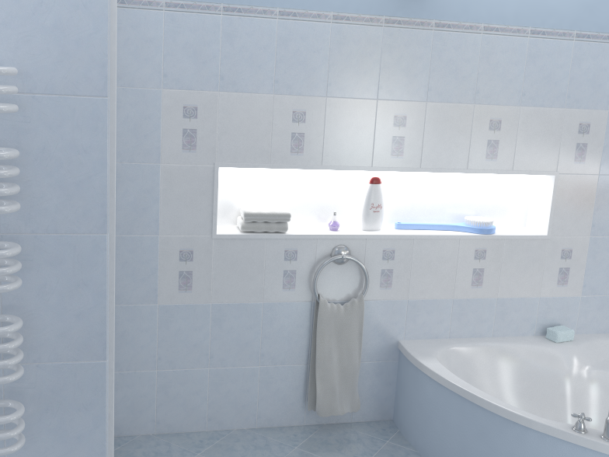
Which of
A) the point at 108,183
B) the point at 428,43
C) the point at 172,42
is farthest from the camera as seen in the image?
the point at 428,43

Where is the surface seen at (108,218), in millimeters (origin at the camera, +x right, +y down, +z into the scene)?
(-483, -24, 1675)

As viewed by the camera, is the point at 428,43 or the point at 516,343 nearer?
the point at 428,43

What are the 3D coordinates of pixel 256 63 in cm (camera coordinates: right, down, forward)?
(-22, -75, 310)

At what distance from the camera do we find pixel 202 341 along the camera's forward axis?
332 cm

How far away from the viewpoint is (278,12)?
3.08 metres

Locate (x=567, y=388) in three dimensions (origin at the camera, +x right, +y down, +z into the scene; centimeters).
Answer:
(134, 81, 359)

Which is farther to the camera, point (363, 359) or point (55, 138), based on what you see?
point (363, 359)

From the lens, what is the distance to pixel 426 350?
11.4ft

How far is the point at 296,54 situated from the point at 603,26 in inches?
62.6

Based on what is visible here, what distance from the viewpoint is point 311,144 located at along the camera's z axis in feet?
10.7

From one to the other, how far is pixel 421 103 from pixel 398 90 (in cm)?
13

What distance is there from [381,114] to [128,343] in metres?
1.62

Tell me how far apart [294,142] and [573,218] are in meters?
1.58

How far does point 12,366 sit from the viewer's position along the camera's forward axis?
5.36 feet

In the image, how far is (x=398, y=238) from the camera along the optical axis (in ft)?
11.4

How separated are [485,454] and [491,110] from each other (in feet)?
5.32

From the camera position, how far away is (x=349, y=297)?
3.48 meters

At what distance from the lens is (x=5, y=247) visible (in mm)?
1575

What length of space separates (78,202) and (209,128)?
4.99 ft

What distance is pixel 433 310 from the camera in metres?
3.61

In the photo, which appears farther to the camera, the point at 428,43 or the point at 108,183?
the point at 428,43

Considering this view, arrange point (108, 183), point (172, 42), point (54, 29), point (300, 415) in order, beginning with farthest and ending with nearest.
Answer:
point (300, 415)
point (172, 42)
point (108, 183)
point (54, 29)
